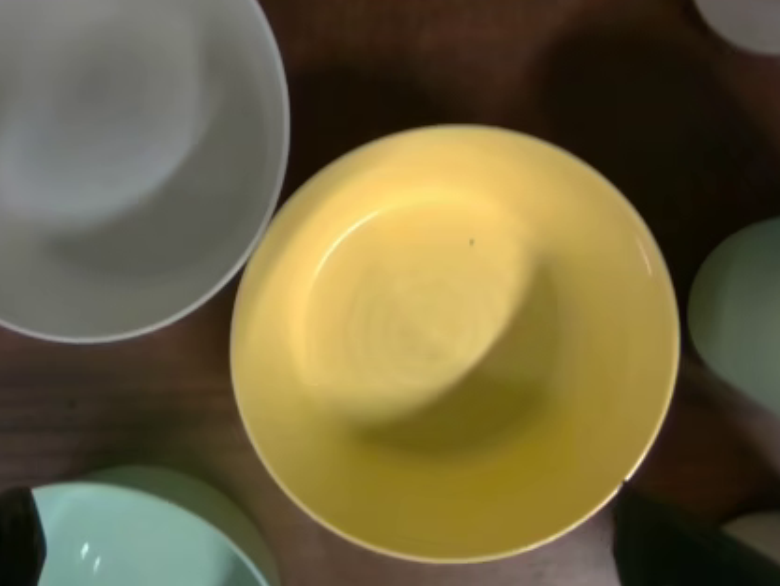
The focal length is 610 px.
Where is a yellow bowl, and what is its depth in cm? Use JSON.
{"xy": [457, 328], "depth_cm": 20.8}
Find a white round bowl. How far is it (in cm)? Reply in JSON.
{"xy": [79, 98], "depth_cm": 20.9}
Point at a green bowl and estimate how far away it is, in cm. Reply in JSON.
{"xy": [158, 564], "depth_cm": 22.5}
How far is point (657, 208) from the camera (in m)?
0.201
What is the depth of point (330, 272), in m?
0.209
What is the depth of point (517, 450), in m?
0.201
